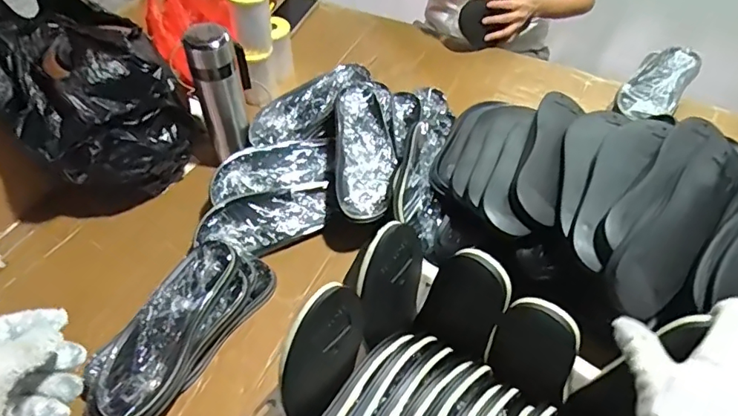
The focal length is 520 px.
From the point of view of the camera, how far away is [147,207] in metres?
0.874

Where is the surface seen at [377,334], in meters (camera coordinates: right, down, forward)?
(0.008, 0.125, 0.516)

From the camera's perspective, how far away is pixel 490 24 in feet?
3.557

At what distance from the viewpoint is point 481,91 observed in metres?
1.022

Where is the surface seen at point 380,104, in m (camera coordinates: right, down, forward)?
(0.018, -0.164, 0.826)

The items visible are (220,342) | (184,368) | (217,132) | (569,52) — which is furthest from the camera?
(569,52)

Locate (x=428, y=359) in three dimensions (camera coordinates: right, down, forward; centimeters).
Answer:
(5.7, 14.6, 50.1)

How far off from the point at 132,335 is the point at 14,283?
276 mm

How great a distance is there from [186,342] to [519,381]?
37.7cm

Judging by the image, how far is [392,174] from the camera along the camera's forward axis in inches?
30.21

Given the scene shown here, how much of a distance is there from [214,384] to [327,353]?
29.0 centimetres

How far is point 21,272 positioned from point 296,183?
422mm

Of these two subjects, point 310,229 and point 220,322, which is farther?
point 310,229

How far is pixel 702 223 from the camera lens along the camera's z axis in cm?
59.2

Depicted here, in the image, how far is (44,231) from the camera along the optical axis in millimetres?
800

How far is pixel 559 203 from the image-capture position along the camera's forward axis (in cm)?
64.1

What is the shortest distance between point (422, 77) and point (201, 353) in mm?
672

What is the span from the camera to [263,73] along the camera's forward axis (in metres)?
0.984

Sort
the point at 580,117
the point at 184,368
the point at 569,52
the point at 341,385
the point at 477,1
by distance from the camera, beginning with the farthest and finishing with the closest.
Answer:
1. the point at 569,52
2. the point at 477,1
3. the point at 580,117
4. the point at 184,368
5. the point at 341,385

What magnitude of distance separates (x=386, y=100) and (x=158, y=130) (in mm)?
355

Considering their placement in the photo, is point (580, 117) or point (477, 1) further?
point (477, 1)

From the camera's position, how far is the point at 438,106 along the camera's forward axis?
89.3 cm

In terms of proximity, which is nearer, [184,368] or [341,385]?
[341,385]
